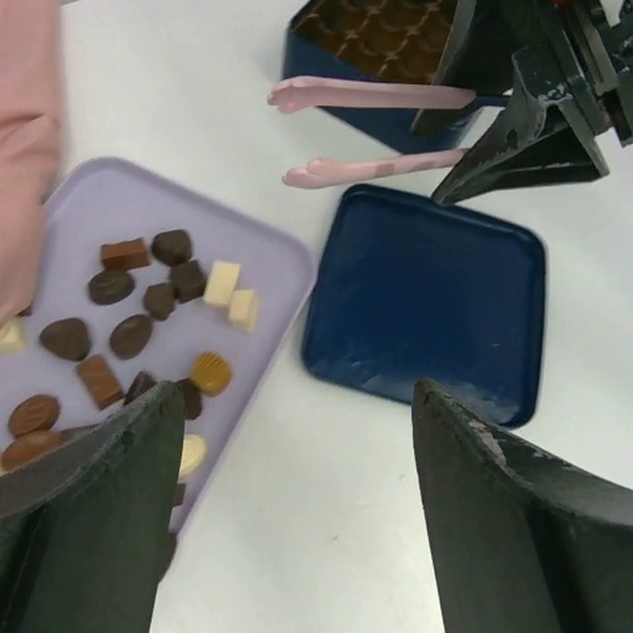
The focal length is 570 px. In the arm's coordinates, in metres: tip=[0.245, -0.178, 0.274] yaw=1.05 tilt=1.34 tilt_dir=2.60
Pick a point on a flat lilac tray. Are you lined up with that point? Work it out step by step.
Flat lilac tray: pixel (92, 198)
Spot straight below the gripper: (265, 518)
Error right in the picture ≈ -0.149 m
Error up in the picture ≈ 0.248 m
Picture right, in the arm's axes = (cos(yaw), sin(yaw)) = (cos(1.05), sin(1.05)) = (0.498, 0.867)
Picture up, in the arm's axes = (-sin(yaw), cos(yaw)) = (-0.867, 0.498)
Move = error right * picture right + error up * picture up = -0.149 * (0.498, 0.867) + 0.248 * (-0.867, 0.498) = (-0.289, -0.006) m
New position = tip + move = (0.245, -0.178) + (-0.289, -0.006) = (-0.044, -0.184) m
Length of the move = sqrt((-0.289)^2 + (-0.006)^2) = 0.289 m
Lined up (within 0.02 m)? 0.289 >= 0.02, so no
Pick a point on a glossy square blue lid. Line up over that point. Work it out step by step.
Glossy square blue lid: pixel (429, 292)
Spot straight below the gripper: (265, 518)
Error right in the picture ≈ 0.130 m
Error up in the picture ≈ 0.178 m
Picture right, in the arm's axes = (cos(yaw), sin(yaw)) = (cos(1.05), sin(1.05)) = (0.498, 0.867)
Picture up, in the arm's axes = (-sin(yaw), cos(yaw)) = (-0.867, 0.498)
Move = error right * picture right + error up * picture up = 0.130 * (0.498, 0.867) + 0.178 * (-0.867, 0.498) = (-0.090, 0.201) m
New position = tip + move = (0.245, -0.178) + (-0.090, 0.201) = (0.155, 0.023) m
Length of the move = sqrt((-0.090)^2 + 0.201^2) = 0.220 m
Lined up before the move (within 0.02 m)? 0.220 >= 0.02, so no
